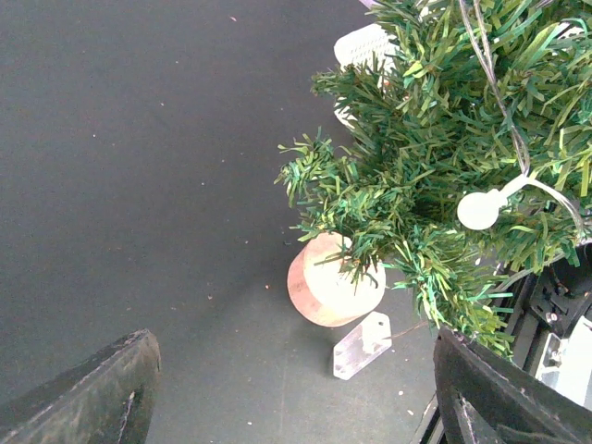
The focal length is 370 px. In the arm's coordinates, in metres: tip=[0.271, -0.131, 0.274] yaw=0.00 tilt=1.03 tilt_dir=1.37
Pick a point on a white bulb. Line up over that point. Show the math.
White bulb: pixel (477, 210)
Spot straight below the gripper: (201, 415)
Error right in the image ~ 0.077 m
Error up in the image ~ 0.062 m
Image right, in the arm's axes = (cos(yaw), sin(yaw)) = (cos(0.00), sin(0.00)) = (1.000, 0.000)
Image up, in the arm's axes = (-sin(yaw), cos(yaw)) = (0.000, 1.000)
Move = error right * image right + error up * image up = 0.077 * (1.000, 0.000) + 0.062 * (0.000, 1.000) = (0.077, 0.062) m
New position = tip + move = (0.271, -0.131) + (0.077, 0.062) = (0.348, -0.069) m
Distance to move = sqrt(0.077**2 + 0.062**2) = 0.099 m
Lined up before the move (within 0.02 m)? 0.099 >= 0.02, so no
